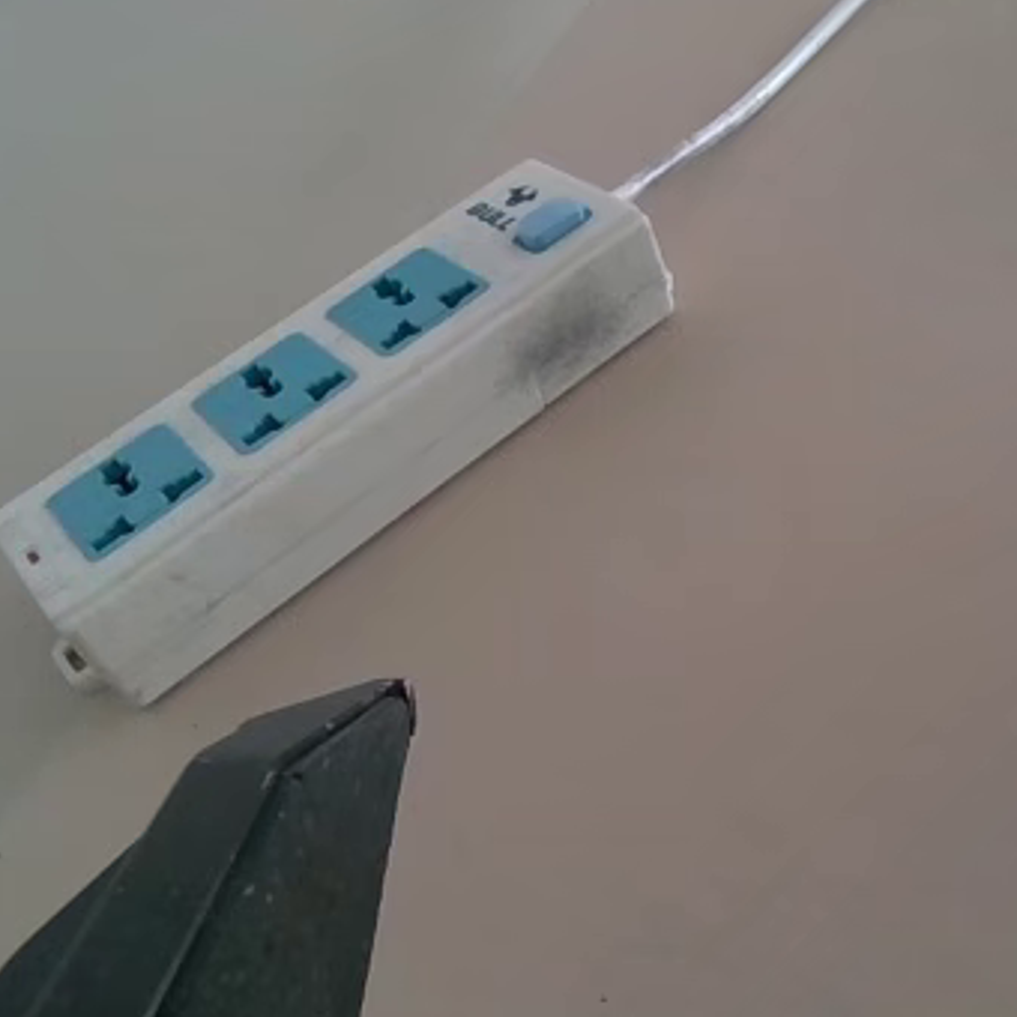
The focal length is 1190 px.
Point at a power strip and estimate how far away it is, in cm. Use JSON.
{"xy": [345, 423], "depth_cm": 28.4}
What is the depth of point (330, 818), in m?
0.08
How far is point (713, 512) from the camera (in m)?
0.29
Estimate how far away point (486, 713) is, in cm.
26.4
